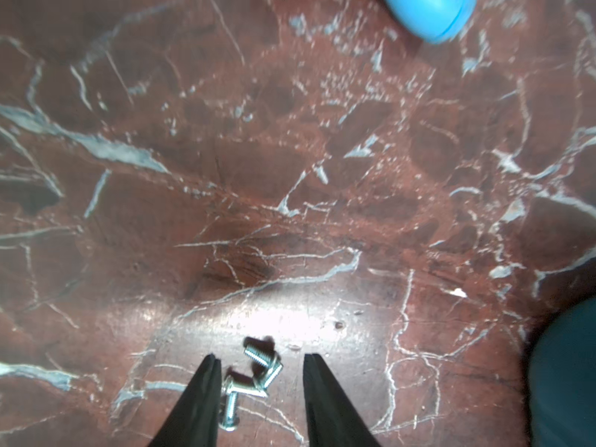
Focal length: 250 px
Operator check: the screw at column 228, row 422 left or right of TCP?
Left
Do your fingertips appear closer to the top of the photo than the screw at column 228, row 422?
Yes
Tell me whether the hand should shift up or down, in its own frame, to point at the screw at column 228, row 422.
Down
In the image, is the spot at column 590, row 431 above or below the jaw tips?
Below
